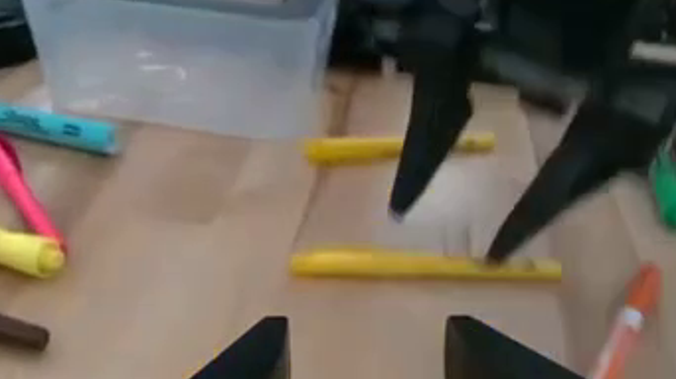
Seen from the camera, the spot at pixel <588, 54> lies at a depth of 10.2 inches.
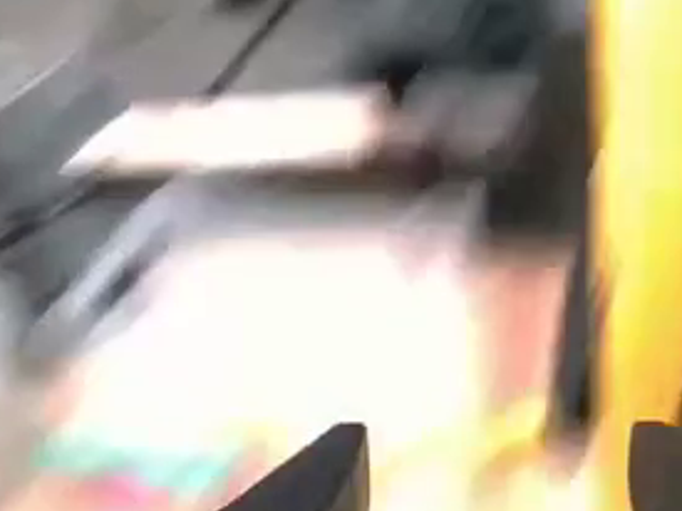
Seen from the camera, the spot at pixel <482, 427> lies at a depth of 15.5 inches.
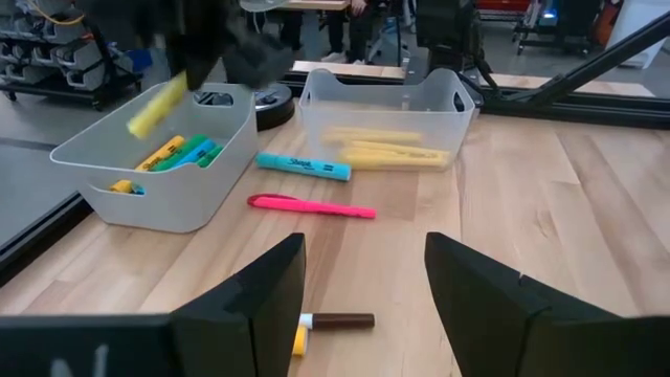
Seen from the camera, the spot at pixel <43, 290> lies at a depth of 11.3 inches.
